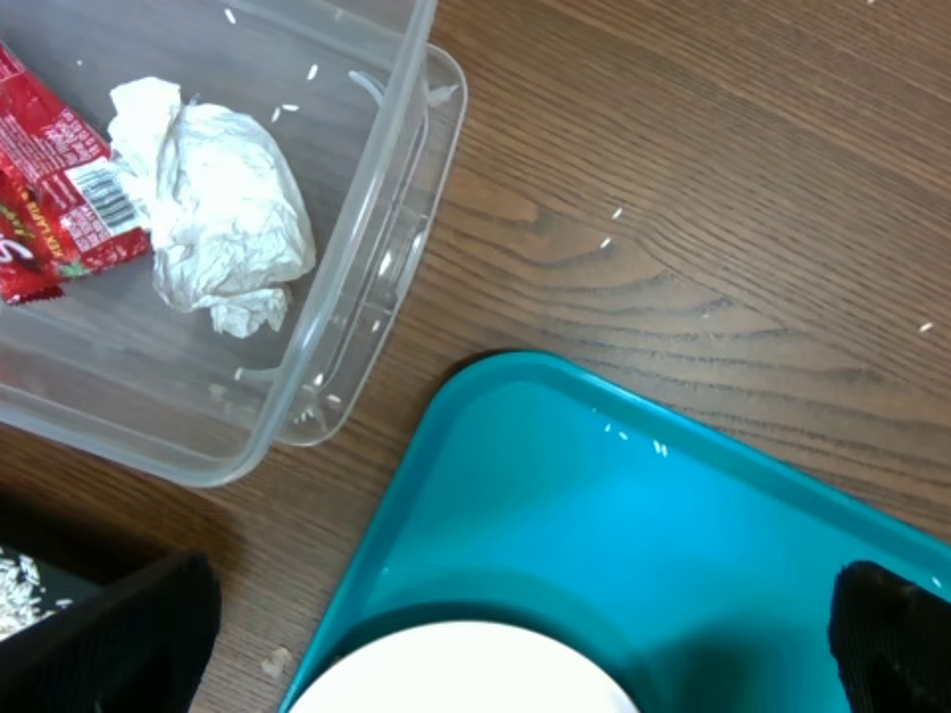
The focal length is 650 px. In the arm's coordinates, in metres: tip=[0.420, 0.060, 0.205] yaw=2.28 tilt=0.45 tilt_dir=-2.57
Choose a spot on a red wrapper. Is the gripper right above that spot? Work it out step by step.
Red wrapper: pixel (24, 157)
Going straight down, the gripper lands at: (497, 424)
Offset right in the image ≈ -0.179 m
Offset up in the image ≈ 0.106 m
Image right, in the arm's axes = (cos(yaw), sin(yaw)) = (cos(2.28), sin(2.28)) = (-0.651, 0.759)
Image up, in the arm's axes = (-sin(yaw), cos(yaw)) = (-0.759, -0.651)
Move = offset right * image right + offset up * image up = -0.179 * (-0.651, 0.759) + 0.106 * (-0.759, -0.651) = (0.036, -0.205) m
New position = tip + move = (0.420, 0.060) + (0.036, -0.205) = (0.456, -0.145) m
Distance to move = sqrt(0.036^2 + (-0.205)^2) = 0.208 m
Lined up (within 0.02 m)? 0.208 >= 0.02, so no
